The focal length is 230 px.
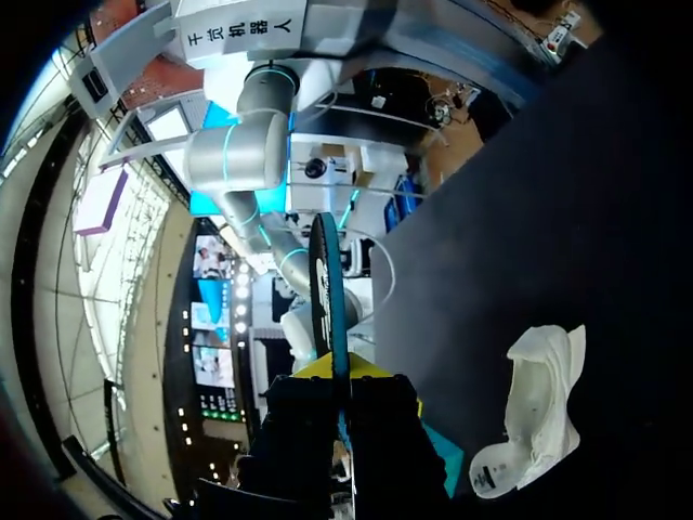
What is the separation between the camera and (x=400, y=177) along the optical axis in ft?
6.642

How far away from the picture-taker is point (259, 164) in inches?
12.16

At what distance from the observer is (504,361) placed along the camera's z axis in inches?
12.11

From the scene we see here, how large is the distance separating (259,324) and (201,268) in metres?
2.326

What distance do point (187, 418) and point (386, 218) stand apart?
7.316m

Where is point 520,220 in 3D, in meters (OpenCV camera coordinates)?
(0.289, -0.074, 0.291)

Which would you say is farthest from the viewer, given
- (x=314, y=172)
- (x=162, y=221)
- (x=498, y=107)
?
(x=162, y=221)

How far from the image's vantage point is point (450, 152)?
4.882 ft

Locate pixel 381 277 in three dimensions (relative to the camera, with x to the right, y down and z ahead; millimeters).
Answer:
(155, 51, 942)

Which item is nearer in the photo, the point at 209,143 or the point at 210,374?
the point at 209,143

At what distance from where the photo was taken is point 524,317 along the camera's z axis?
10.89 inches

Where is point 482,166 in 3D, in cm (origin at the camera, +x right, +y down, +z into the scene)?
(27.6, -19.8, 36.7)

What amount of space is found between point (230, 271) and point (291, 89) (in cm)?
629.8

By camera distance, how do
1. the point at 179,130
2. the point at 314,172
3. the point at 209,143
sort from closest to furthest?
the point at 209,143, the point at 179,130, the point at 314,172

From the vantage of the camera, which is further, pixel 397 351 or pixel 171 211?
pixel 171 211

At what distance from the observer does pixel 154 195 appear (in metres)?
4.110

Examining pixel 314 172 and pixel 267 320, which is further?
pixel 267 320

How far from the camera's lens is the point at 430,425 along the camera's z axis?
49.4cm

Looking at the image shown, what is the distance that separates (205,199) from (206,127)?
53.8cm

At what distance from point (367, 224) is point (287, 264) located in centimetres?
314.4

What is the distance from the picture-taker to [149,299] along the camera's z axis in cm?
425.8

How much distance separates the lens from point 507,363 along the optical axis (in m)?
0.298

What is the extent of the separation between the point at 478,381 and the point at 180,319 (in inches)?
273.06
